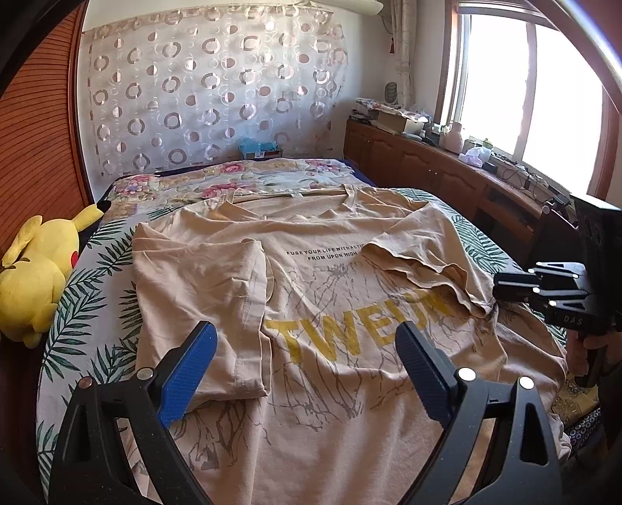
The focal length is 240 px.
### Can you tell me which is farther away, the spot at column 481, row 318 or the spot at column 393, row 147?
spot at column 393, row 147

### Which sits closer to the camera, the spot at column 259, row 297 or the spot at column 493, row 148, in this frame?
spot at column 259, row 297

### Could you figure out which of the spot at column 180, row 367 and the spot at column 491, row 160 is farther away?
spot at column 491, row 160

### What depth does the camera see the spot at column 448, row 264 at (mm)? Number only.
247

